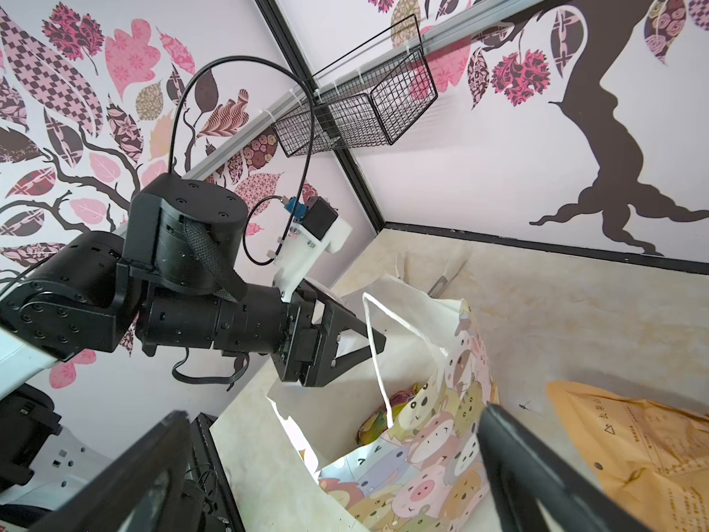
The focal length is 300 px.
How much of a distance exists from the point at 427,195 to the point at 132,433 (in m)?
0.905

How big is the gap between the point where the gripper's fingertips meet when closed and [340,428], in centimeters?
36.8

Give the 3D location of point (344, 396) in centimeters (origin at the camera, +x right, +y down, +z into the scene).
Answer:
(-1.7, 16.8, 42.1)

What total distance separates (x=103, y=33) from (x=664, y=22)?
86.4 cm

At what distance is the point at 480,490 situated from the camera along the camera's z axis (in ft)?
1.248

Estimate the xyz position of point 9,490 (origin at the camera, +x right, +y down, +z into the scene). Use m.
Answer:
(-0.346, 0.211, 0.283)

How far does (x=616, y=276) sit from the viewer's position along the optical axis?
522mm

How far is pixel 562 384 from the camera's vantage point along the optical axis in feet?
1.259

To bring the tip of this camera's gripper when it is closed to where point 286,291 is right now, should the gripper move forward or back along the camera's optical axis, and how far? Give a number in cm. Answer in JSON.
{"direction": "forward", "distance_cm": 16.4}

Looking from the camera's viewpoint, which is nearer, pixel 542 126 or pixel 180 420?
pixel 180 420

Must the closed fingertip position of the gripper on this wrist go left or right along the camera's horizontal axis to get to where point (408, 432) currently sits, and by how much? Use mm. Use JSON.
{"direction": "right", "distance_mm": 50}

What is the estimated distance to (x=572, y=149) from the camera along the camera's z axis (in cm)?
51.6

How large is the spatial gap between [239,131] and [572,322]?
0.747m

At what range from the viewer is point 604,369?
44.2 cm

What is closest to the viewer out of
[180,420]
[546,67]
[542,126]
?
[180,420]

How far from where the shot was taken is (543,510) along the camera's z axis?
8.3cm

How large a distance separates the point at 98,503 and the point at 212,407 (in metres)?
0.853

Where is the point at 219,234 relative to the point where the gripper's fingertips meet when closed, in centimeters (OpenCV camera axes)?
(-8.3, -6.6, 9.6)

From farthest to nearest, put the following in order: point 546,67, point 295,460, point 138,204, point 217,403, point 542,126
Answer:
1. point 217,403
2. point 295,460
3. point 542,126
4. point 546,67
5. point 138,204

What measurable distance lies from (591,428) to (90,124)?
2.940 ft

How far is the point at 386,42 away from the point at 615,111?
1.289 feet

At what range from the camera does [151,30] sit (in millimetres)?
556

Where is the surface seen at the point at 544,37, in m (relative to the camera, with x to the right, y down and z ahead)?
(0.271, -0.307, 0.435)

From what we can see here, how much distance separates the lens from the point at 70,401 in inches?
23.30

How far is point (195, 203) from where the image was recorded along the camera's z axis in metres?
0.193

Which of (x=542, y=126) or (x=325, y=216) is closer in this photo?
(x=325, y=216)

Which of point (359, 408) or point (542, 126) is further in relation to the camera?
point (542, 126)
